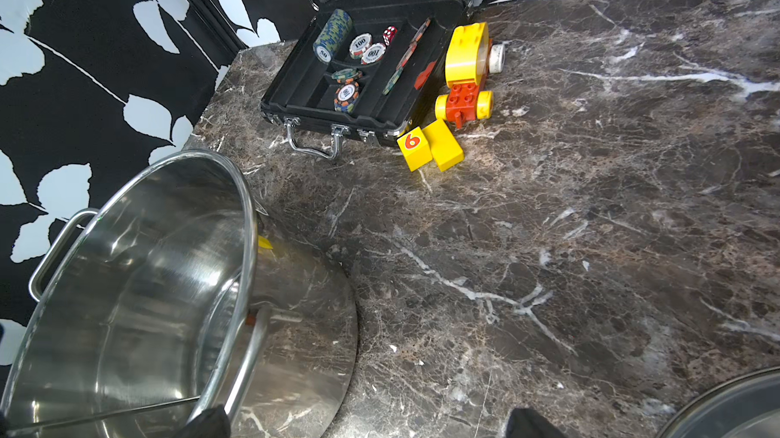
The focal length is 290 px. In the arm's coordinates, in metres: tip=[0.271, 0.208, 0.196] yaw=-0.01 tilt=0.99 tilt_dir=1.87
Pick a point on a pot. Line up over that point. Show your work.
Pot: at (104, 413)
Going straight down, the gripper lands at: (457, 414)
Offset right in the picture ~ -0.313 m
Offset up in the picture ~ -0.002 m
Picture right, in the arm's axes = (cos(yaw), sin(yaw)) = (cos(-0.01), sin(-0.01)) = (1.000, -0.010)
Picture up, in the arm's axes = (-sin(yaw), cos(yaw)) = (0.010, 1.000)
Move = offset right * picture right + offset up * picture up = -0.313 * (1.000, -0.010) + (-0.002) * (0.010, 1.000) = (-0.313, 0.001) m
Target = tip + move = (0.271, 0.208) + (-0.313, 0.001) = (-0.042, 0.209) m
Length of the move = sqrt((-0.313)**2 + 0.001**2) = 0.313 m
Already lined up (within 0.02 m)? 0.313 >= 0.02, so no
